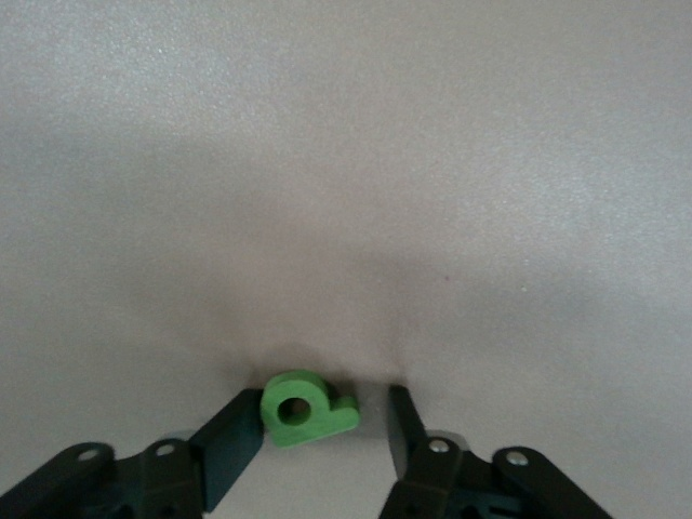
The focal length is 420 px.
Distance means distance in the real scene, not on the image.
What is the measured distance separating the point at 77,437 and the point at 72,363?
28mm

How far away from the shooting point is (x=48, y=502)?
91mm

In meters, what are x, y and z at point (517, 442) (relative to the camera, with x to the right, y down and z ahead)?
(0.064, 0.068, 0.159)

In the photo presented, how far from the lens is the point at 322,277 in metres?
0.144

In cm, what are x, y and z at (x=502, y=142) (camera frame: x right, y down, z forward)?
(5.1, -4.0, 13.8)

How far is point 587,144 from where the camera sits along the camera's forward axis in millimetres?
140

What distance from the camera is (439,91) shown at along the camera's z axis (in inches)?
5.30

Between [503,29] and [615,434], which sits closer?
[503,29]

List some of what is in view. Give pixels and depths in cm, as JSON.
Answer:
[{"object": "green letter", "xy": [304, 409], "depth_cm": 15.0}]

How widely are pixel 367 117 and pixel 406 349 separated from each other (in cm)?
8.1

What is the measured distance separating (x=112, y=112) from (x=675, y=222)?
192mm

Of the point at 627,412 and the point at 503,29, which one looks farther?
the point at 627,412

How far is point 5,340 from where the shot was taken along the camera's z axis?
0.143 m

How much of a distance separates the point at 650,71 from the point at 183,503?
7.12 inches

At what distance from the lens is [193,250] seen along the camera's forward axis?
0.140 metres

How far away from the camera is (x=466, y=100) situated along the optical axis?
0.135m

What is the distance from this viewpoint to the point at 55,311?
142mm
